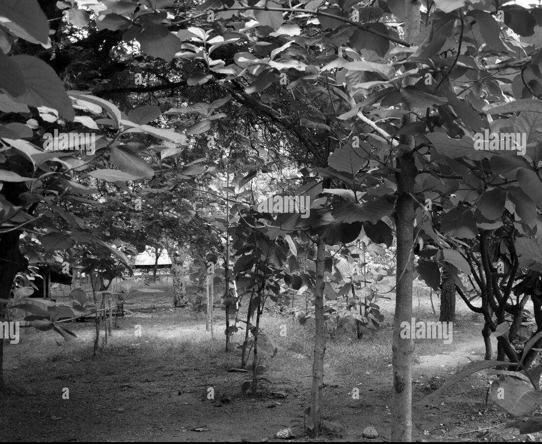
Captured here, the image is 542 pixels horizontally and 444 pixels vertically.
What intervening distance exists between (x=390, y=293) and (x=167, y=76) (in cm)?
762

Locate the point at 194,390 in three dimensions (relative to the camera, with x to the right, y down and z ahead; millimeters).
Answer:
(-857, 1875, 5810)

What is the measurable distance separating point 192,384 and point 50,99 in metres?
6.09

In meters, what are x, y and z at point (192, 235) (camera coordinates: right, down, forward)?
(-0.96, 0.16, 6.37)

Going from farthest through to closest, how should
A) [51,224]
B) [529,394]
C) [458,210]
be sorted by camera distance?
1. [51,224]
2. [458,210]
3. [529,394]

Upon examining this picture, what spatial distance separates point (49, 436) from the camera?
164 inches

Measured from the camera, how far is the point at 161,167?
279 centimetres

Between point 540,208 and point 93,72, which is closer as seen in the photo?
point 540,208

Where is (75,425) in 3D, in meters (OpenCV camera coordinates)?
(-1.68, 1.75, 4.51)

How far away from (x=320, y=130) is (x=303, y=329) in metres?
7.69

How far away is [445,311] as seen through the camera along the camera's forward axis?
9932 mm

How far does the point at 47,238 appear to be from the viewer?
56.8 inches

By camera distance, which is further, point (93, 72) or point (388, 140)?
point (93, 72)

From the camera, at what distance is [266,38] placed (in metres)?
2.47

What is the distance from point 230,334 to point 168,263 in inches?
551

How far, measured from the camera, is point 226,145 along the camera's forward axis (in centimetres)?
501

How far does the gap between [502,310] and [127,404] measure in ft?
12.3

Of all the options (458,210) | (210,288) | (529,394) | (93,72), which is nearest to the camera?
(529,394)

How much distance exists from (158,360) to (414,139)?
725 centimetres

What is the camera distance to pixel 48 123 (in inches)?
140

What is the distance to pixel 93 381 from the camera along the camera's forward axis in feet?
21.6

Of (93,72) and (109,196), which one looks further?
(109,196)

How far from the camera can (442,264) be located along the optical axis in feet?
4.52
